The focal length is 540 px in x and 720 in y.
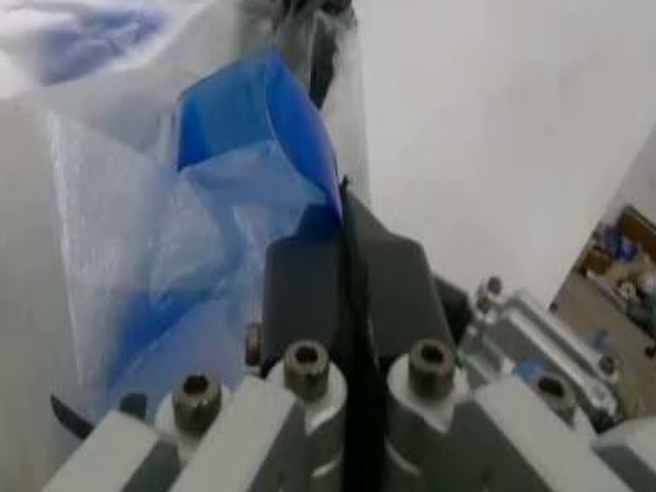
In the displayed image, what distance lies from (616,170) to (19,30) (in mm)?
620

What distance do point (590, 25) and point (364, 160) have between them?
270mm

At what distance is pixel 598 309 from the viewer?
8.532ft

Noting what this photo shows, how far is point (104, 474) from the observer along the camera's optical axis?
0.068 meters

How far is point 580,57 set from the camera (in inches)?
20.54

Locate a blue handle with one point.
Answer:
(251, 139)

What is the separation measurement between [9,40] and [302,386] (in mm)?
254

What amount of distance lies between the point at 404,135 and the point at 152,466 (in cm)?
39.7

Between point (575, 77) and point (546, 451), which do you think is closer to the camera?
point (546, 451)

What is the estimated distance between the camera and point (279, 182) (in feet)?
0.457

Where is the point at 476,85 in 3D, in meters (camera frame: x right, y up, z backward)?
(0.125, 0.102, -0.467)

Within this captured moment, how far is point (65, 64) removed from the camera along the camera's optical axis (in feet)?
0.895

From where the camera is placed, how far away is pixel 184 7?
292 mm

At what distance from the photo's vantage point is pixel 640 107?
2.004 ft

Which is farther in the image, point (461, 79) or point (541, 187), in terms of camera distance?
point (541, 187)

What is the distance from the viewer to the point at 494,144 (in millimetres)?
512

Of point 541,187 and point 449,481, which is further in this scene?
point 541,187

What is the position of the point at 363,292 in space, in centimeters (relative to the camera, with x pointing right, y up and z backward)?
(0.7, -0.7, -10.5)
